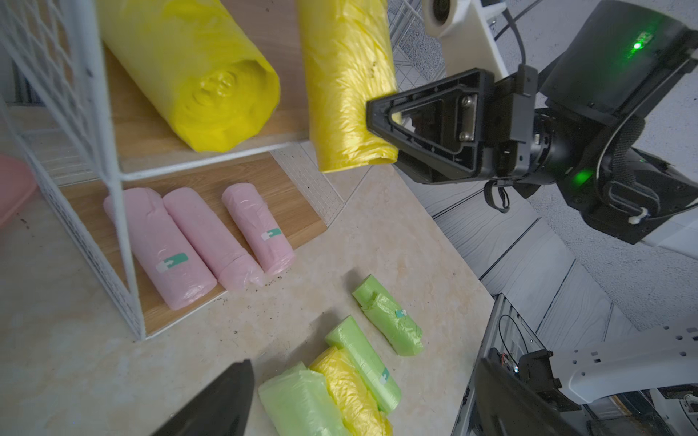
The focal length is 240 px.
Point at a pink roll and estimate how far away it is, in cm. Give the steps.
Location: (245, 205)
Opposite edges: (244, 235), (273, 218)
Span in pixels = √((273 − 244)² + (235 − 218)²) = 34 px
Actual span ≈ 4.5 cm
Distance from the camera = focal length × actual span ÷ span in pixels = 240 × 4.5 ÷ 34 = 31.8 cm
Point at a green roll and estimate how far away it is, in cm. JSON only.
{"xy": [347, 338], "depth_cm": 34.4}
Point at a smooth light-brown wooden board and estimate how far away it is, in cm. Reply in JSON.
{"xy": [301, 224], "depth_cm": 43.2}
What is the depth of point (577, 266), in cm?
61.6
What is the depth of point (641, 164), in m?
0.186
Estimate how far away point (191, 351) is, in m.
0.273
